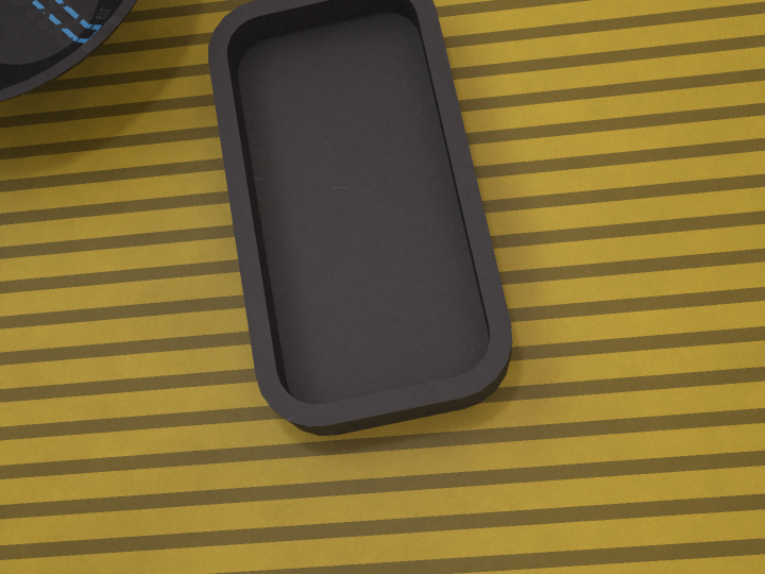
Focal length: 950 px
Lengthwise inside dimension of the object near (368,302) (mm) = 130
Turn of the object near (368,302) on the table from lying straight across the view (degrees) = 79
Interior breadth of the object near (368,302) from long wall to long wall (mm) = 63
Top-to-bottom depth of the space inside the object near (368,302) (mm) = 14
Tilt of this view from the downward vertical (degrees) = 18
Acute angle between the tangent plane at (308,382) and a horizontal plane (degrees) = 0
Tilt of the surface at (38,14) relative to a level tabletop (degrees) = 0
